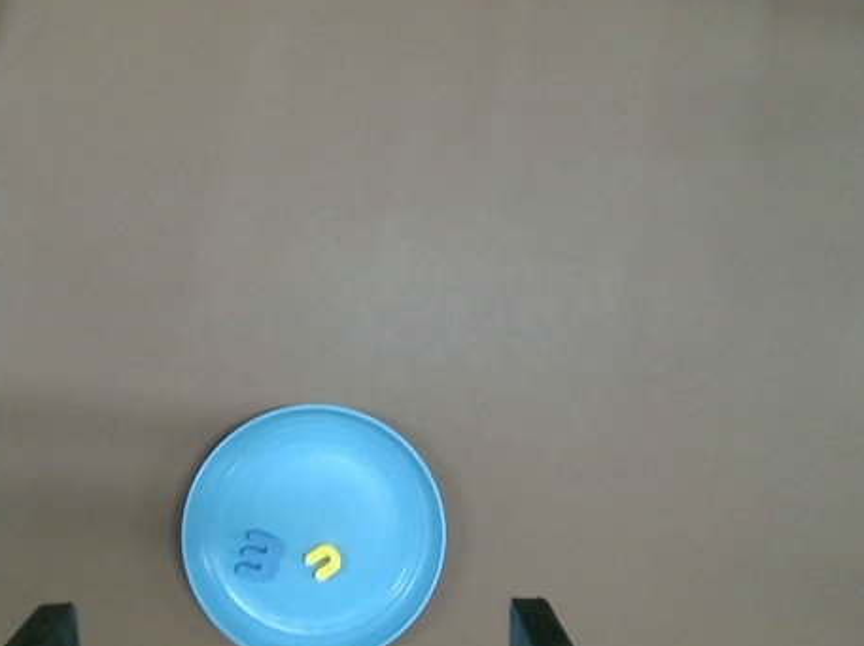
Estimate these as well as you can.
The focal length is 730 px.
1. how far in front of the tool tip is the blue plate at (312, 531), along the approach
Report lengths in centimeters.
About 38.5cm.
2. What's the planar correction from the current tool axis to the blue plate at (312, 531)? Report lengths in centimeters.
Left: 1.0cm; down: 12.9cm.
